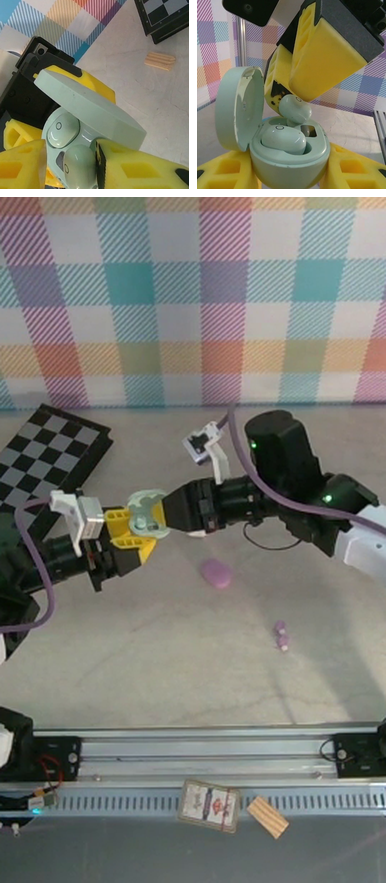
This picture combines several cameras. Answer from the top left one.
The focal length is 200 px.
Operator: side-to-side offset of the small wooden block at (160, 60) from fingertips
Robot: right: 19.5 centimeters
Operator: Along the approach axis only, how far from the fingertips to the small wooden block at (160, 60)?
Robot: 32.9 centimeters
